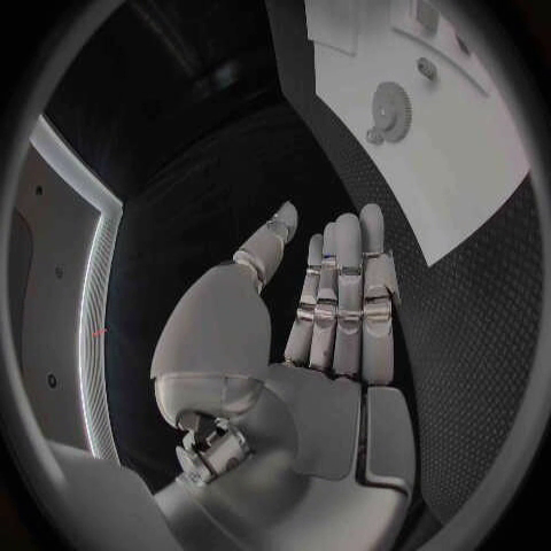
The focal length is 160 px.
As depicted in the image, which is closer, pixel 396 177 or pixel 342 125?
pixel 396 177

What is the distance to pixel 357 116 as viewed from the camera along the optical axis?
7.32 inches

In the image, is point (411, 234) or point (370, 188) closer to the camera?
point (411, 234)

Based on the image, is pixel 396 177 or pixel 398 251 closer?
pixel 396 177

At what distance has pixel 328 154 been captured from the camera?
366 millimetres

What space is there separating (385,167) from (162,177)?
1641 mm

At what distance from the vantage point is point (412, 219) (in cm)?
15.4

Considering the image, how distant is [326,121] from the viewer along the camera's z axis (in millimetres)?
303

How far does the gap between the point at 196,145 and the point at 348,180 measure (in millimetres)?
1431

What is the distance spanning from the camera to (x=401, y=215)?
6.99 inches

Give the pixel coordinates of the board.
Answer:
(459, 172)

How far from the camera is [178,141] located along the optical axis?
105.3cm

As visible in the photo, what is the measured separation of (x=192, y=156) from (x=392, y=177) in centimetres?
145.5

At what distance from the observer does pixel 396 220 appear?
0.633 feet

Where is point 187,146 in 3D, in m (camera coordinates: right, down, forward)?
(-0.860, -0.977, 1.135)

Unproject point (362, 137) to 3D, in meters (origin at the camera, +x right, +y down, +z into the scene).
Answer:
(0.143, -0.186, 0.200)

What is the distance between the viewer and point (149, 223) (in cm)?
89.1

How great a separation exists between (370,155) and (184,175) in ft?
4.274
